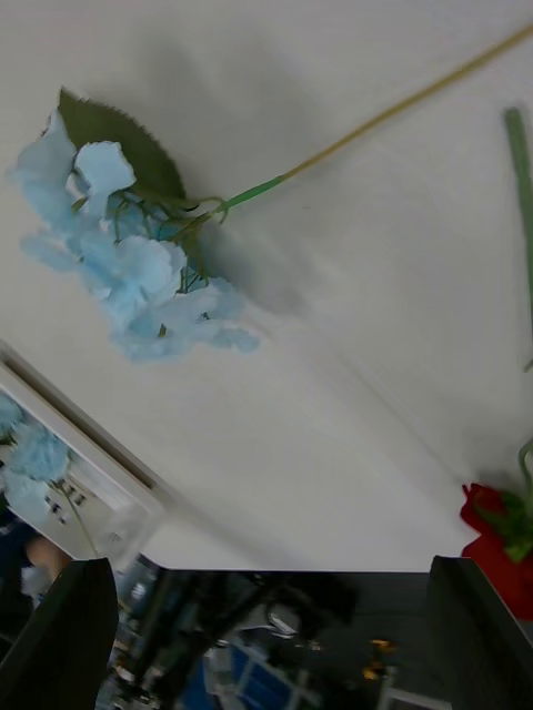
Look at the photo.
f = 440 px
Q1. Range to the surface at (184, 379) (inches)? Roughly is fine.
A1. The surface at (184, 379) sits about 17 inches away.

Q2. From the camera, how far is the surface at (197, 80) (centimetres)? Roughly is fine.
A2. Maybe 24 centimetres.

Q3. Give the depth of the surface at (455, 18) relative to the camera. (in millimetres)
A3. Approximately 173 millimetres.

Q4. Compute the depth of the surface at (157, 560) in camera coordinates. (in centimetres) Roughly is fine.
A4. It's roughly 101 centimetres from the lens.

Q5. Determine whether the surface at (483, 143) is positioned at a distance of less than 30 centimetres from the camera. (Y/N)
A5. Y

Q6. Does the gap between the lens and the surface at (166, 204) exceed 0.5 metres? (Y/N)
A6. N

